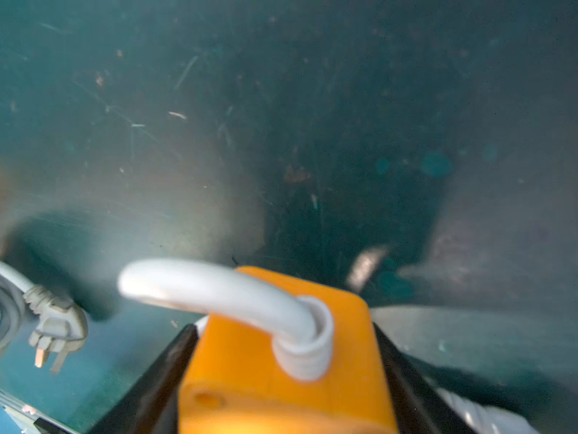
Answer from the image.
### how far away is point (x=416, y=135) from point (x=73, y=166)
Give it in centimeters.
17 centimeters

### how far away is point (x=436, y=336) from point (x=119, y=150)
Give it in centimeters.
16 centimeters

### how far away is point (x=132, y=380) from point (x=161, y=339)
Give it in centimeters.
9 centimeters

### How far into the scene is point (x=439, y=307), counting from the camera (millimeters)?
96 millimeters

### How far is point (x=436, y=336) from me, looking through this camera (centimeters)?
10 centimeters

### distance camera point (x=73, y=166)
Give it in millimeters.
127 millimeters

